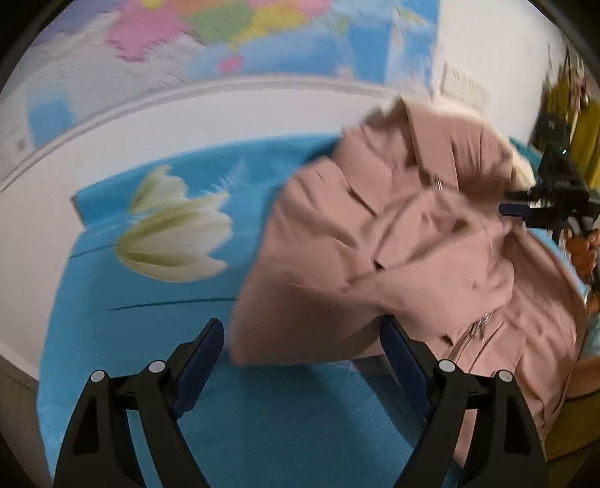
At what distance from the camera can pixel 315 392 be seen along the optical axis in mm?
142

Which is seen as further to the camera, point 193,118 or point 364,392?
point 193,118

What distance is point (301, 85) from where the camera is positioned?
0.30 m

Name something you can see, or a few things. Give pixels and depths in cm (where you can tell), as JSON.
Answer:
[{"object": "map", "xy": [225, 41]}, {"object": "blue flowered bedspread", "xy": [143, 338], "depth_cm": 15.4}, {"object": "pink coat", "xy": [405, 255]}]

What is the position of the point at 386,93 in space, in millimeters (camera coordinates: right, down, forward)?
(168, -319, 347)

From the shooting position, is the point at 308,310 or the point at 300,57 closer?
the point at 308,310

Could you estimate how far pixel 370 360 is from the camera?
0.16 meters

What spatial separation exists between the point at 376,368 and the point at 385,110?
453 millimetres

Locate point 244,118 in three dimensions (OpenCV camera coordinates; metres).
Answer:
(-0.089, -0.217, 0.310)

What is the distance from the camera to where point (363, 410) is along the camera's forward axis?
13.3 centimetres

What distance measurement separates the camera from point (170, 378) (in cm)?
6.3

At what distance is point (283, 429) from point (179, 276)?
0.17m

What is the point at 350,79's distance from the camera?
1.018 feet

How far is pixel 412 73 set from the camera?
0.32 m

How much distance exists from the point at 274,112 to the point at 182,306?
1.036 ft

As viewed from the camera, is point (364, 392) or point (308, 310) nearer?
point (308, 310)

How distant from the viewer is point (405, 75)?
323 millimetres

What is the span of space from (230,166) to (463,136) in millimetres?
390
